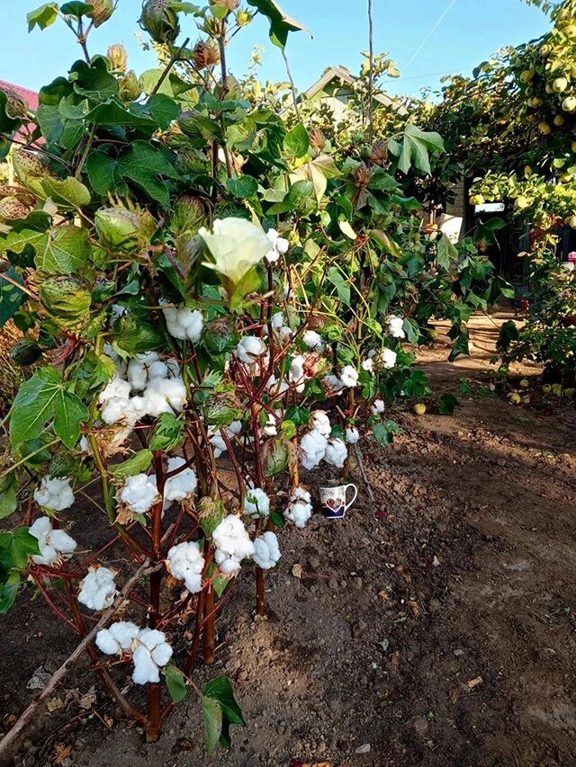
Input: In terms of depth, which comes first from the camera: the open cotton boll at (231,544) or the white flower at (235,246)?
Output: The white flower
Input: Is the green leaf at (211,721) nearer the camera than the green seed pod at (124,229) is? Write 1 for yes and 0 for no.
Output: 0
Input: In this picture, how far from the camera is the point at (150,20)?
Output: 757 mm
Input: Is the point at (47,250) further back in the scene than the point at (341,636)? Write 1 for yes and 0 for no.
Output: 0
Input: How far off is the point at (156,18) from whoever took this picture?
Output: 753 mm
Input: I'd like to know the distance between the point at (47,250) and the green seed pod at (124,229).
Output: 85 mm
